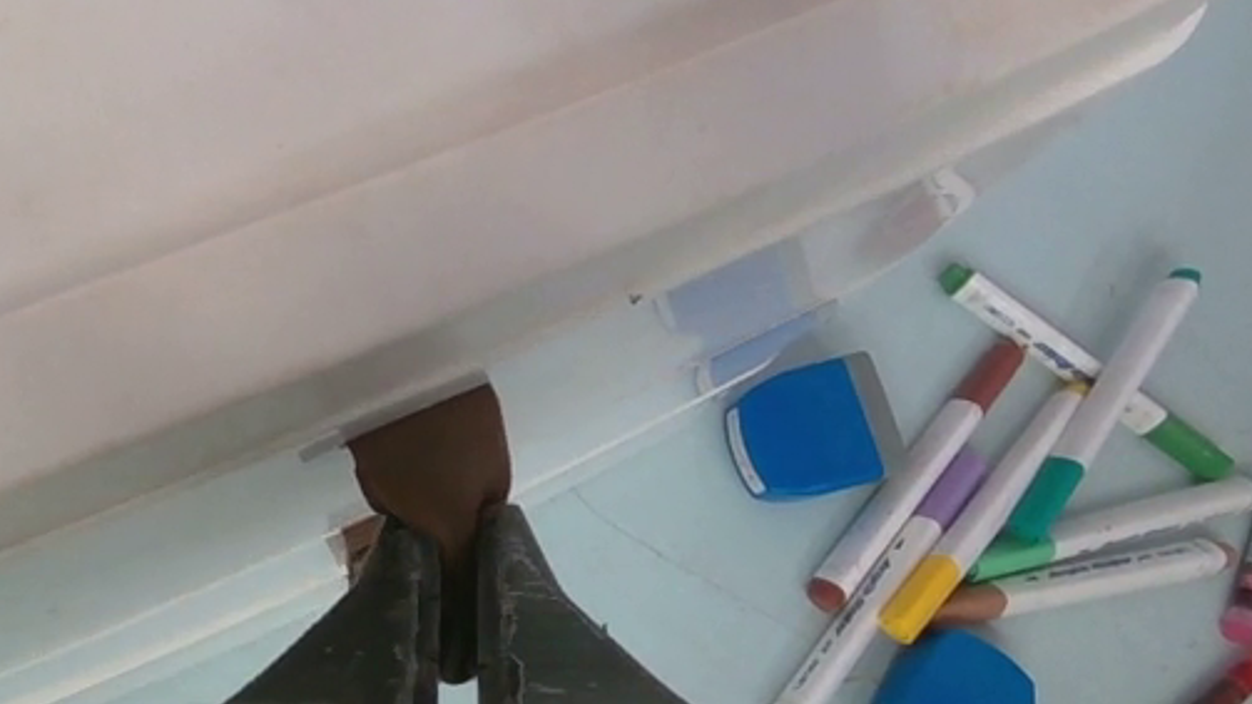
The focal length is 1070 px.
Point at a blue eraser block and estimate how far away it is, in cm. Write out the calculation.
Pixel: (957, 682)
Opposite edges: (887, 676), (1026, 676)
Size in pixels = 1026 - 887 = 139 px
True size ≈ 4.4 cm
Depth = focal length × true size / size in pixels = 1070 × 4.4 / 139 = 33.9 cm
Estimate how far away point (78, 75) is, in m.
0.120
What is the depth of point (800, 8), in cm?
13.1
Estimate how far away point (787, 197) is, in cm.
12.8
